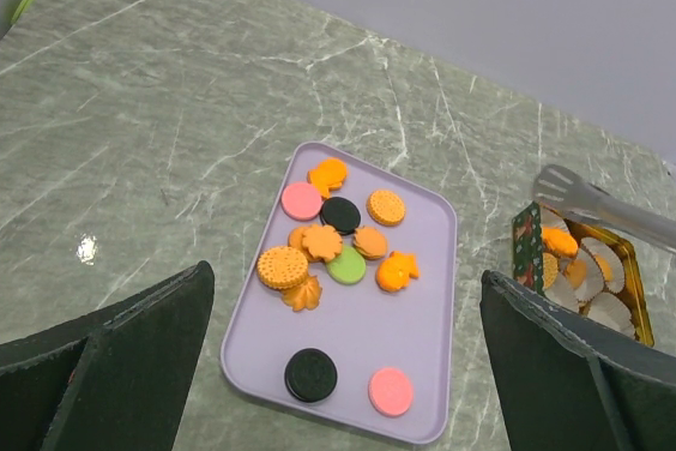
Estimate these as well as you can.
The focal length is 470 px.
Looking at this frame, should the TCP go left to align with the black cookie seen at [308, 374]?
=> yes
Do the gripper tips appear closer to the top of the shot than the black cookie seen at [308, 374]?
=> yes
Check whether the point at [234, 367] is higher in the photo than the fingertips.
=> no
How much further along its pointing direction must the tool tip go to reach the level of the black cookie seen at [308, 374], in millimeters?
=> about 75 mm
